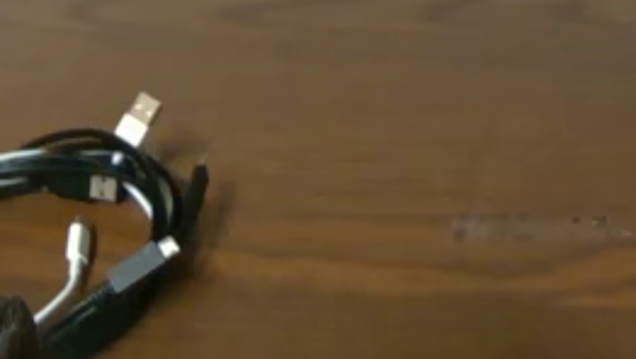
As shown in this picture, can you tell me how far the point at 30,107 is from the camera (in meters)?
0.454

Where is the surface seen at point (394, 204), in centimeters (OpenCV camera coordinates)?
(3.7, 1.2, 37.3)

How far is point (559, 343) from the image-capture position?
1.001ft

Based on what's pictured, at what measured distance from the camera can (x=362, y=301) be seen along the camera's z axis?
1.079 ft

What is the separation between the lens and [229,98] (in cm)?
45.2

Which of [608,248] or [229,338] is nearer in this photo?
[229,338]

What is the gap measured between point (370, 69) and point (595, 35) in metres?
0.155

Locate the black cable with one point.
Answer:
(156, 268)

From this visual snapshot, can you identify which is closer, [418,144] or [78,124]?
[418,144]

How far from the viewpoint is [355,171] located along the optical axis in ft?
1.294

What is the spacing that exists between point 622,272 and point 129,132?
0.232 m

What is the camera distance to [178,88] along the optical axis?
1.519 ft

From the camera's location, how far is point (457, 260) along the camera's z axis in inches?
13.53

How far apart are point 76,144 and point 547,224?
22.6cm

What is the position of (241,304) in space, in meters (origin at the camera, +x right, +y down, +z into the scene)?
(-0.030, 0.049, 0.332)

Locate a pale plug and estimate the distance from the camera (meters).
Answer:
[142, 110], 0.394 meters

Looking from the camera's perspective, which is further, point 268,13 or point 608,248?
point 268,13

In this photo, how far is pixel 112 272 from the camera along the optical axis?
322 mm

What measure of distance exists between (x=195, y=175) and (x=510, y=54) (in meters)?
0.223
